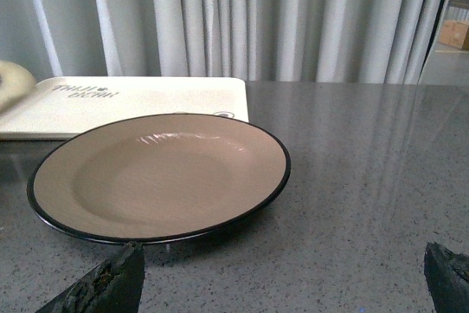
Operator: Is the gripper more to the left than the grey-beige plate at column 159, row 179 is? Return a boolean.
Robot: False
Operator: Give the along-axis distance from the fingertip plane to the grey-beige plate. (in centimetres)
Robot: About 21.7 cm
